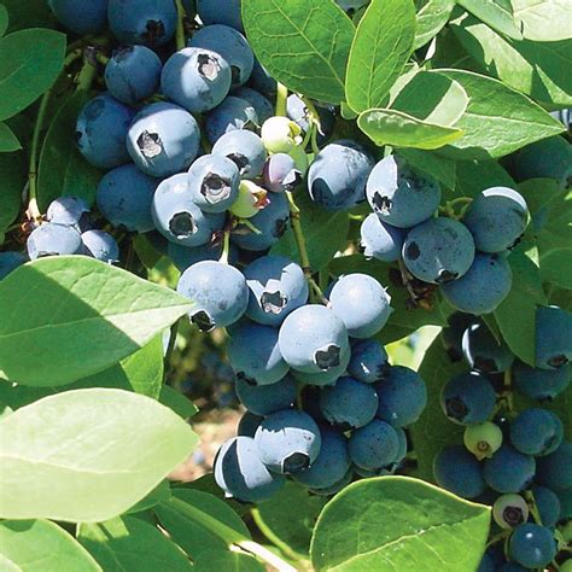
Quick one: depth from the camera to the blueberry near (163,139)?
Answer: 32.9 centimetres
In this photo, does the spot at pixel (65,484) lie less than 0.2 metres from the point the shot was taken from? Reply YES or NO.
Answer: NO
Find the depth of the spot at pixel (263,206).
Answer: 33.0 centimetres
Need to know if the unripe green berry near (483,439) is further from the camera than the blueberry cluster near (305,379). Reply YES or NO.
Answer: YES
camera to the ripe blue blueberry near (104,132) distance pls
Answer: 34.0 centimetres
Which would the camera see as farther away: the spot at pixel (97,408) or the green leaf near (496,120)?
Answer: the green leaf near (496,120)
